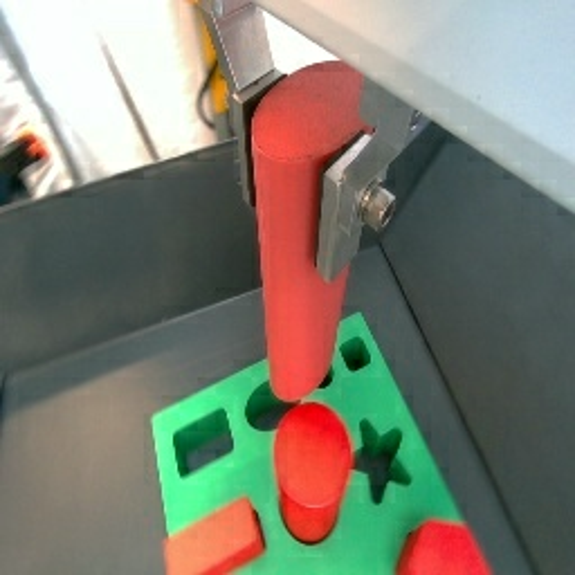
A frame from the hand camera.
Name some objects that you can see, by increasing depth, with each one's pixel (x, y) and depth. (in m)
- red rectangular block: [230, 537]; 0.244 m
- green shape sorting board: [214, 445]; 0.366 m

